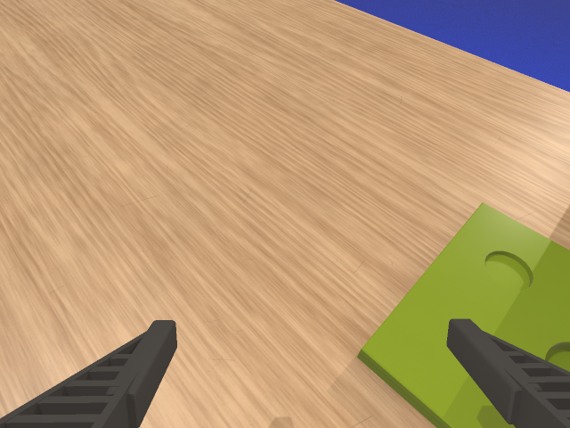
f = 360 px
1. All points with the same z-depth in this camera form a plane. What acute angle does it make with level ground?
Approximately 41°
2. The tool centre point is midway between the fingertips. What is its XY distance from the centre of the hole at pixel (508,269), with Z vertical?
Approximately 0.13 metres
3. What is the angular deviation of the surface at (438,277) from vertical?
Approximately 90°
